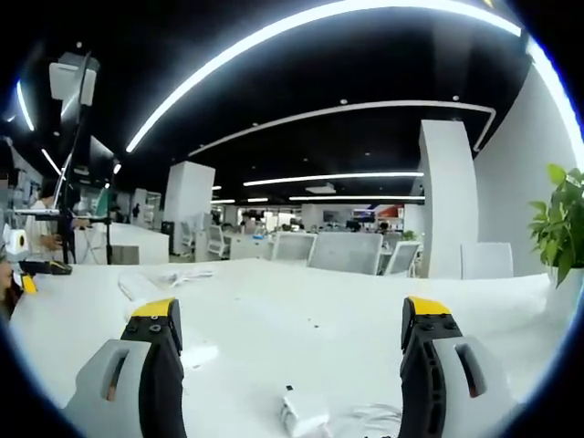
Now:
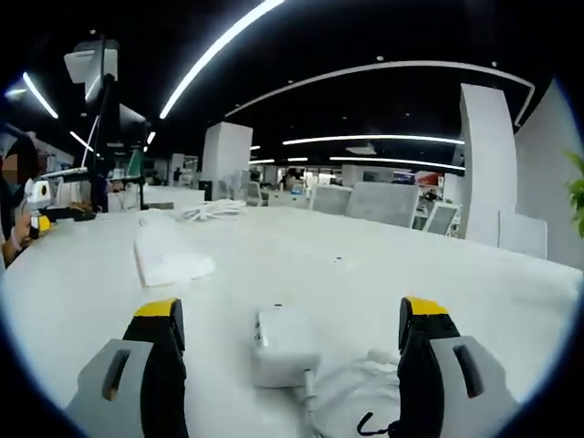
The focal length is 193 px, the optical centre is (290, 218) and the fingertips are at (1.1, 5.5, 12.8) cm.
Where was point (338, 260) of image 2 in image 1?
[317, 328]
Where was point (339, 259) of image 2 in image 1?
[318, 327]
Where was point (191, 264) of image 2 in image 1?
[192, 350]
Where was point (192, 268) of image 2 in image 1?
[195, 355]
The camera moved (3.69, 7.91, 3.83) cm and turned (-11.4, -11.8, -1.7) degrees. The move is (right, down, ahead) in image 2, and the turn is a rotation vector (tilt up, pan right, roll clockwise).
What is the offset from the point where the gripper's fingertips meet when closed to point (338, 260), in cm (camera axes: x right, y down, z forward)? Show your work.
Same point in image 1: (317, 328)
Lens distortion: too large to triangulate
Estimated depth ≈ 32.9 cm
Right of the camera ≈ 8.5 cm
Down from the camera ≈ 7.5 cm
From the fingertips = (right, down, depth) - fingertips = (8.5, 7.5, 32.9) - (1.1, 5.5, 12.8) = (7.4, 2.0, 20.1) cm
Between the fingers? no
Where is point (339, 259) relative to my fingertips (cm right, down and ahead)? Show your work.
Same point in image 1: (318, 327)
Lens distortion: too large to triangulate
Estimated depth ≈ 33.1 cm
Right of the camera ≈ 8.7 cm
Down from the camera ≈ 7.3 cm
From the fingertips = (right, down, depth) - fingertips = (8.7, 7.3, 33.1) - (1.1, 5.5, 12.8) = (7.6, 1.8, 20.3) cm
Between the fingers? no
